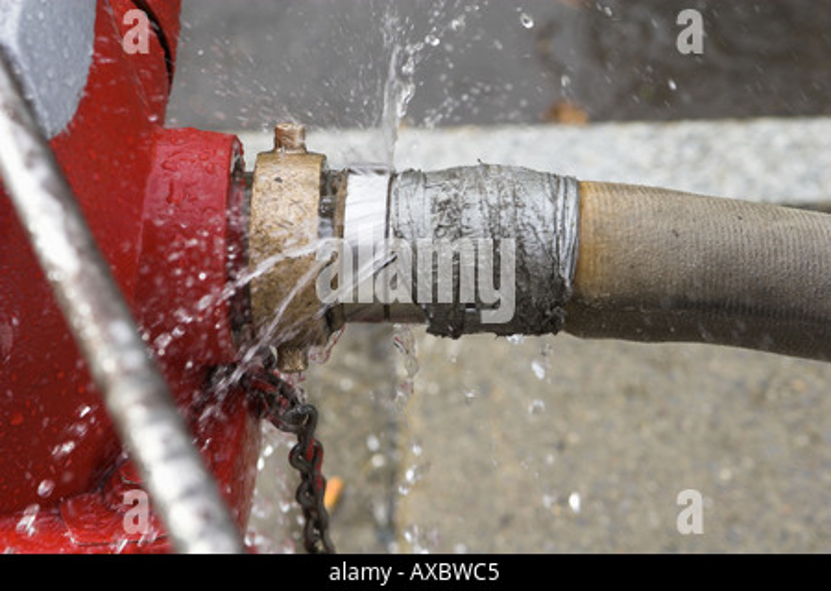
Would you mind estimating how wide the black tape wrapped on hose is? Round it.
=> That'd be about 8 centimeters.
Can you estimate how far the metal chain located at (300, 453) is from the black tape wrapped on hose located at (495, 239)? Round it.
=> They're about 13 centimeters apart.
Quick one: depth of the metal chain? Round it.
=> Close to 65 centimeters.
